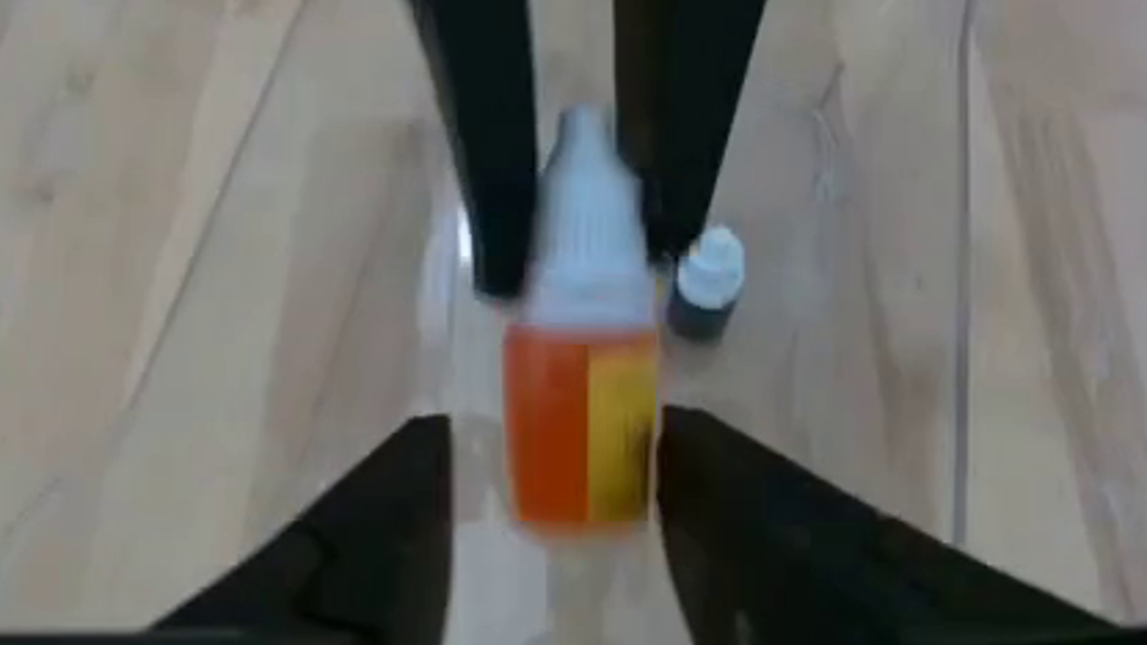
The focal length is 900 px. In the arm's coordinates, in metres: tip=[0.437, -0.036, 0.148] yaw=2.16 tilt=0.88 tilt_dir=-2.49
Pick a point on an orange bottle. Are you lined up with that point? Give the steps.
Orange bottle: pixel (583, 348)
Where the gripper would land, going straight down: (547, 431)
Offset right in the image ≈ 0.003 m
Offset up in the image ≈ -0.003 m
Image right, in the arm's axes = (cos(yaw), sin(yaw)) = (cos(2.16), sin(2.16)) = (-0.556, 0.831)
Image up, in the arm's axes = (-sin(yaw), cos(yaw)) = (-0.831, -0.556)
Move = offset right × image right + offset up × image up = 0.003 × (-0.556, 0.831) + (-0.003) × (-0.831, -0.556) = (0.001, 0.004) m
Goal = tip + move = (0.437, -0.036) + (0.001, 0.004) = (0.438, -0.032) m
Distance to move = √(0.001² + 0.004²) = 0.004 m
Lined up (within 0.02 m)? 0.004 < 0.02, so yes
